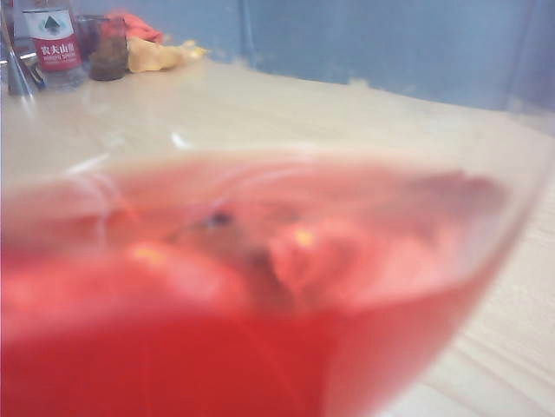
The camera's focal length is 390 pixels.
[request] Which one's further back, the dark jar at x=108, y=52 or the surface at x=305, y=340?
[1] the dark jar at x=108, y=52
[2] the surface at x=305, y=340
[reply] [1]
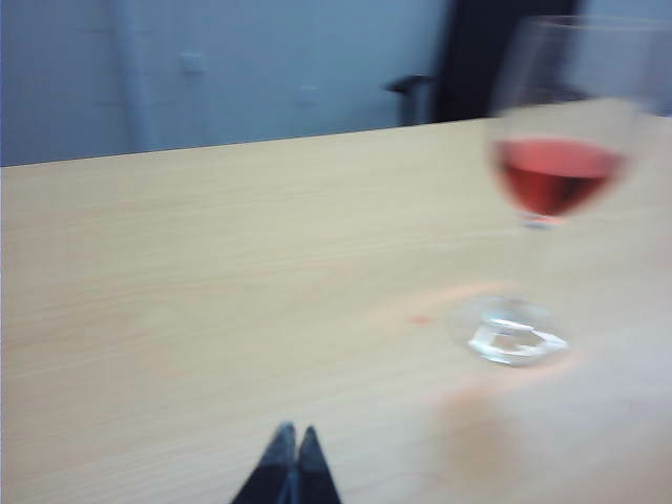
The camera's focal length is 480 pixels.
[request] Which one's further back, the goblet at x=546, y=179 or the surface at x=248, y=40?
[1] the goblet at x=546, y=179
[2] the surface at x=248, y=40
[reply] [2]
